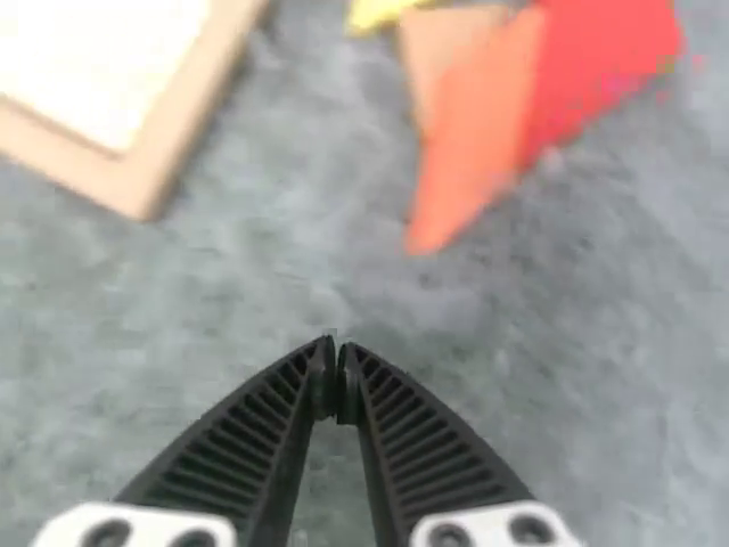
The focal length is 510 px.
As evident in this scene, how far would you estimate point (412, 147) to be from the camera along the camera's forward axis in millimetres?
142

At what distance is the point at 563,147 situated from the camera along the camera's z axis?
15.0cm

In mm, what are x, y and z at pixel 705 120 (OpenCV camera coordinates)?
(103, -48, 160)

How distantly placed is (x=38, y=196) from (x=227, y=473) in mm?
84

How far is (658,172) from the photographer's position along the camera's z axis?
6.14 inches

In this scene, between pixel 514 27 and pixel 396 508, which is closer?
pixel 396 508

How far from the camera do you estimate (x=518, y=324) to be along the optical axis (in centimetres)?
14.4

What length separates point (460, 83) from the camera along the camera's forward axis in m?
0.137

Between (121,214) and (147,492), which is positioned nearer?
(147,492)

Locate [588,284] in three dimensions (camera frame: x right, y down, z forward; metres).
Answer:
(0.061, 0.003, 0.149)

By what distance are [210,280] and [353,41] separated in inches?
2.94

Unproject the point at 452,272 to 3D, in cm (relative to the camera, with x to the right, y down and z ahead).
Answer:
(2.1, 0.0, 14.1)

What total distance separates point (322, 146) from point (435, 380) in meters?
0.069

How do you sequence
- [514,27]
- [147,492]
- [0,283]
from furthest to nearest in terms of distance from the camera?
[514,27] → [0,283] → [147,492]

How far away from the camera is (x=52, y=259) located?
0.121m

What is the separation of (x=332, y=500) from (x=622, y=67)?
14.3cm

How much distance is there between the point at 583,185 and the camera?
15.1 cm

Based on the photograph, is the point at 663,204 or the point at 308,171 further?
the point at 663,204

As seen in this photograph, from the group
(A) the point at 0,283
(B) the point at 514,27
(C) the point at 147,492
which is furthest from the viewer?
(B) the point at 514,27

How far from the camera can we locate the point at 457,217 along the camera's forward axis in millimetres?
134

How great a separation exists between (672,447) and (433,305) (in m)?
0.085

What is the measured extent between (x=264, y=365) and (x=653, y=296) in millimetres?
114

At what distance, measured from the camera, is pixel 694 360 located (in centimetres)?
15.5
